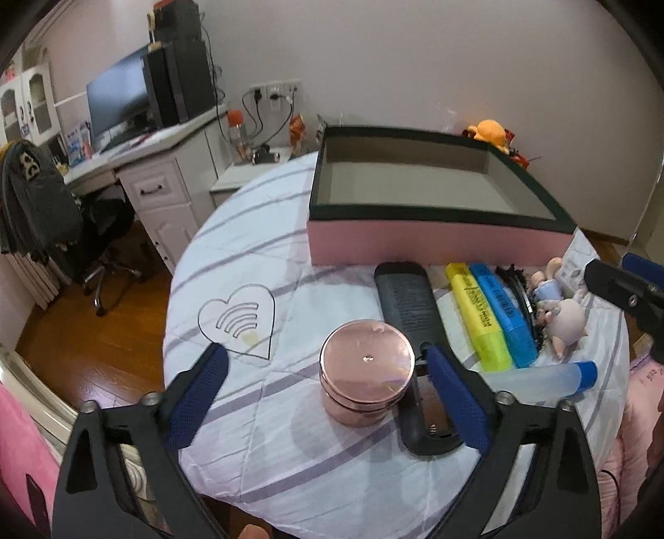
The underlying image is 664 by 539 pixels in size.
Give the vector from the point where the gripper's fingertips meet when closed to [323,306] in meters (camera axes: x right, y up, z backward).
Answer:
(-0.001, 0.010, -0.057)

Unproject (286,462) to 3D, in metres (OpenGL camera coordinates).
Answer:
(-0.022, -0.106, -0.113)

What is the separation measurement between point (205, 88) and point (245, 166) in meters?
0.425

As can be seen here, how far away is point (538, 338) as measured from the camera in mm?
143

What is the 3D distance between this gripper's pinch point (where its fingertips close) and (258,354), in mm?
58

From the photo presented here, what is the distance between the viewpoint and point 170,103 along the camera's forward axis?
67.7cm

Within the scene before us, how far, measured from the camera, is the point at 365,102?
3.153 feet

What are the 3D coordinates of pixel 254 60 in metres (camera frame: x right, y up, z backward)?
(-0.322, 0.956, -0.823)

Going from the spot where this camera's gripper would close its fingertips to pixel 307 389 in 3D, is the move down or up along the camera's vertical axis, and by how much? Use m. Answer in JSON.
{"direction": "down", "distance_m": 0.037}

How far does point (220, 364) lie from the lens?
9.7cm

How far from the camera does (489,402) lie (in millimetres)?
61

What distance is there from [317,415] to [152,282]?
4.623 ft

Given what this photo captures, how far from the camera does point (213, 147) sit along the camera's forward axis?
915mm

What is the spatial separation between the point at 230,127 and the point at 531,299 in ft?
3.751

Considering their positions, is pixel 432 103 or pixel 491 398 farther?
pixel 432 103

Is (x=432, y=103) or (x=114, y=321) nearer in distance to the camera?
(x=432, y=103)

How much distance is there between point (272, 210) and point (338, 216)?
0.385 ft

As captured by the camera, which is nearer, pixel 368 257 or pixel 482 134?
pixel 368 257

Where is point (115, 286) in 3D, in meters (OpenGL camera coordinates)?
(-1.282, -0.083, -1.166)

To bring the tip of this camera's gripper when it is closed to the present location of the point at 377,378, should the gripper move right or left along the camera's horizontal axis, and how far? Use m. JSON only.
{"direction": "right", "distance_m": 0.023}

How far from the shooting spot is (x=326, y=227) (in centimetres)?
19.1

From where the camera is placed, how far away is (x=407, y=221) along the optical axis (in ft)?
0.602

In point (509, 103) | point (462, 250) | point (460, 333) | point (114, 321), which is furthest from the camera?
point (114, 321)

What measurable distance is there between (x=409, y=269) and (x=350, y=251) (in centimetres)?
5.1

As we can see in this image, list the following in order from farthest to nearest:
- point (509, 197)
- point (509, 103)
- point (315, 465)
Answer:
point (509, 103) → point (509, 197) → point (315, 465)

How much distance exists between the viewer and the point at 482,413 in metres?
0.059

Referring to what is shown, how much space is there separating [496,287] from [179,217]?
0.982 m
